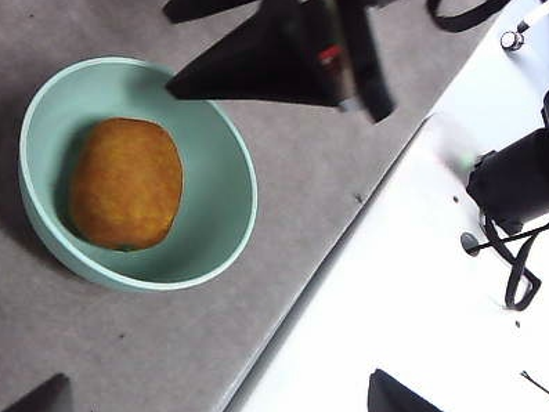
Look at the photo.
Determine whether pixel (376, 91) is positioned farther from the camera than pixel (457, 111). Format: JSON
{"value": false}

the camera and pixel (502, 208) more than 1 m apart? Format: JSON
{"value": false}

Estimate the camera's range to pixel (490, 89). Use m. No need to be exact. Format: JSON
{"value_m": 0.62}

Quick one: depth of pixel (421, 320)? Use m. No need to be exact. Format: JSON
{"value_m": 0.44}

